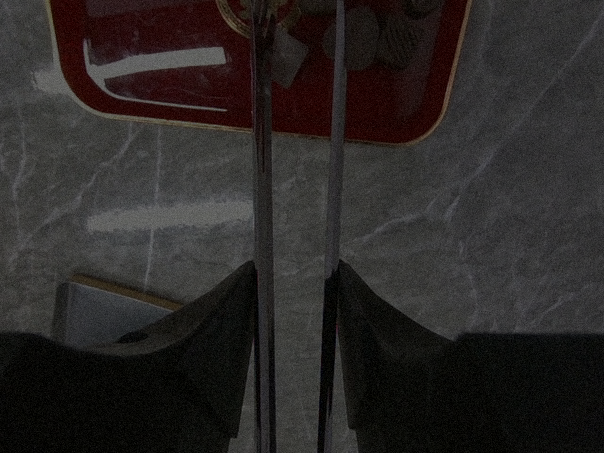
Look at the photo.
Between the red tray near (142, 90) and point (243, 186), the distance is 9.2 cm.
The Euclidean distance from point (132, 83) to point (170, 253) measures 12.9 cm.
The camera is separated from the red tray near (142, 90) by 24.5 cm.
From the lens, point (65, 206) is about 28.3 cm away.
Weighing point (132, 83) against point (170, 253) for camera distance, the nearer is point (132, 83).
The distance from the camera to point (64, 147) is 26.5 cm.
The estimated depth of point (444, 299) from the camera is 30.8 cm.
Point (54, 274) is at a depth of 30.8 cm.
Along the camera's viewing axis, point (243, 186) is 27.3 cm out.
